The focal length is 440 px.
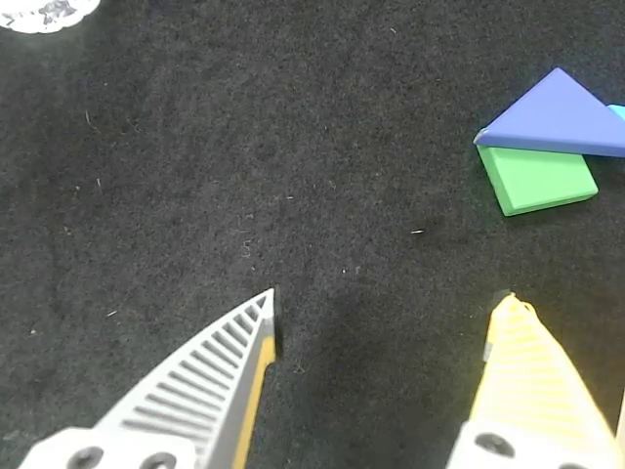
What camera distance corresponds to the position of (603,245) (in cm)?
16.8

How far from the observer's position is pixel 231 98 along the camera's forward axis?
0.604 ft

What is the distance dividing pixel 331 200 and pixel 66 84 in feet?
0.390

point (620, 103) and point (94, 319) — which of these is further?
point (620, 103)

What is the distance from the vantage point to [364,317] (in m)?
0.159

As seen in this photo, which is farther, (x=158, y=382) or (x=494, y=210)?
(x=494, y=210)

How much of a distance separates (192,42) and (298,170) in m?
0.075

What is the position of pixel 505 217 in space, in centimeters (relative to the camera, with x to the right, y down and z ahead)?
(7.8, -0.4, 17.1)

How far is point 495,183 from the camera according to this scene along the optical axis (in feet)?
0.558

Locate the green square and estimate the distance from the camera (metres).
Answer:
(539, 178), 0.166 metres

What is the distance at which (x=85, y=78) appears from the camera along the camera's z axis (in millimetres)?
184

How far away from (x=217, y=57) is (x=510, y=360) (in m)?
0.159

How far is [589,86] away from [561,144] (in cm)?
4.8

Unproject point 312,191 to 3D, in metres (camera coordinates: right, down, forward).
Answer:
(0.004, -0.014, 0.172)

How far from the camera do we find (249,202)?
0.170m

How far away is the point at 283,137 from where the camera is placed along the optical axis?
0.179m

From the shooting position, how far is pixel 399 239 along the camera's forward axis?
167mm

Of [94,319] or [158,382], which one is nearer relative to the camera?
[158,382]
